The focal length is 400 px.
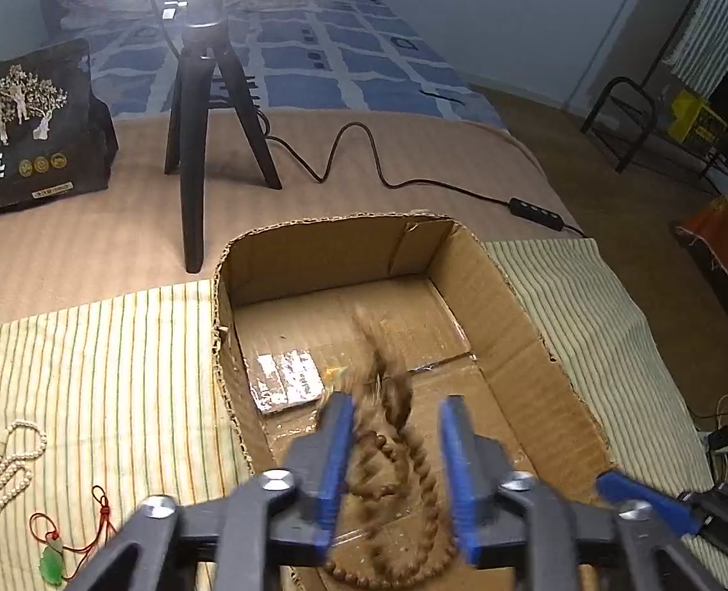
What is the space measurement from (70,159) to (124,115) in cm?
18.0

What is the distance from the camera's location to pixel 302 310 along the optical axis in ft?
0.877

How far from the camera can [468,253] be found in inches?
10.55

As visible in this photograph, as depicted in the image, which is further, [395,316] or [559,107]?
[559,107]

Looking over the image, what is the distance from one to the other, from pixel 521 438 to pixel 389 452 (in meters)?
0.095

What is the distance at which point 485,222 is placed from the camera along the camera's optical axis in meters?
0.388

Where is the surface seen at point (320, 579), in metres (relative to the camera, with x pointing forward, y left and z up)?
(0.163, 0.025, -0.145)

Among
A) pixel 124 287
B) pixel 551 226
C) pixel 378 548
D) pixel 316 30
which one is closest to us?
pixel 378 548

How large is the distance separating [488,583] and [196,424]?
7.73 inches

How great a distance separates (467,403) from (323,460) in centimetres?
18.7

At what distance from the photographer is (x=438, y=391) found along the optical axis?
25.3 centimetres

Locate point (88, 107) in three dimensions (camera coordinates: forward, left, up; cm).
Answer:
(24.2, 23.4, 15.6)

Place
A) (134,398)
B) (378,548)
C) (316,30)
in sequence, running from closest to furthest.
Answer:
(378,548), (134,398), (316,30)

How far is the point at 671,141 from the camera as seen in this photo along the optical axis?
1397 mm

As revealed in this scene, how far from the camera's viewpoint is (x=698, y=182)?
1.889m

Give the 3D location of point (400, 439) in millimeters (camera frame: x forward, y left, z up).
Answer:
(220, -21, -84)

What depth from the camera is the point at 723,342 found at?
92.7 cm

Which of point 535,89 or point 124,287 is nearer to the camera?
point 124,287

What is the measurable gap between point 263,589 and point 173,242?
295 mm

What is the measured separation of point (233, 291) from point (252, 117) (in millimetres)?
145

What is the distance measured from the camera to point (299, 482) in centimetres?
7.7

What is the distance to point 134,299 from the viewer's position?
24.6cm

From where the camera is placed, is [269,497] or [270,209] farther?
[270,209]
